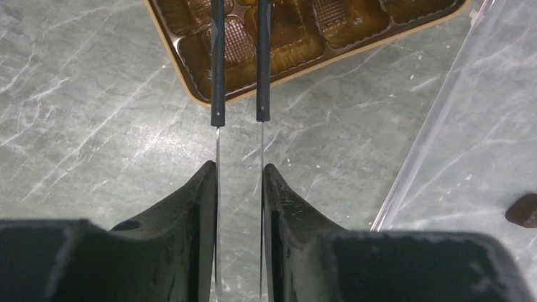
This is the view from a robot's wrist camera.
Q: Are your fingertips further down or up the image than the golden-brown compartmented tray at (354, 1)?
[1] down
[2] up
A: [1] down
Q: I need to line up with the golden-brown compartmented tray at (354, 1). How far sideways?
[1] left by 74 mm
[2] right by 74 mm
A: [2] right by 74 mm
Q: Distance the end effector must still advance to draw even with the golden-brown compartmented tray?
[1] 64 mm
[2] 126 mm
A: [2] 126 mm
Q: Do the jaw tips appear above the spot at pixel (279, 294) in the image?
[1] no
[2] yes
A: [2] yes
